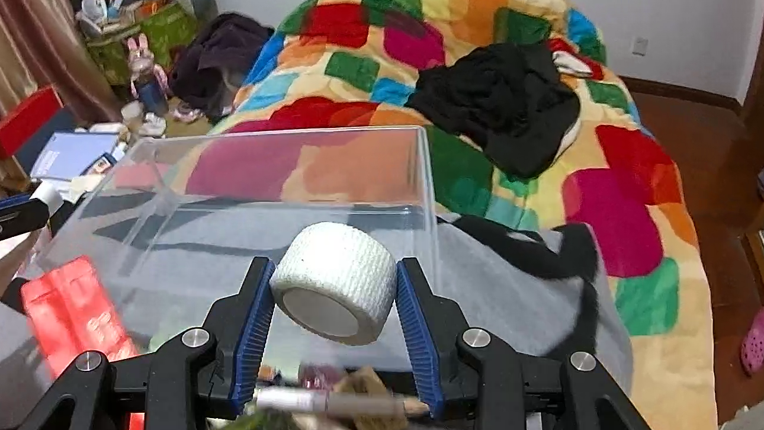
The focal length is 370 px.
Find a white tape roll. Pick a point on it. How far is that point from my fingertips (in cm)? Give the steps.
Where the fingertips would meet: at (333, 279), depth ≈ 12.9 cm
White tape roll: at (333, 281), depth ≈ 10.4 cm
Ahead = object depth - fingertip depth = 10.4 - 12.9 = -2.5 cm
Right of the fingertips ≈ 0.0 cm
Down from the fingertips ≈ -0.7 cm
Total distance = √(ahead² + right² + down²) = √((-2.5)² + 0.0² + (-0.7)²) = 2.6 cm
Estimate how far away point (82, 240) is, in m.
0.23
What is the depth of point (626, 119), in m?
0.49
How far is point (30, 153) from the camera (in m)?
0.85
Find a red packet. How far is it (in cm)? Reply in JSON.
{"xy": [70, 310], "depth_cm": 15.8}
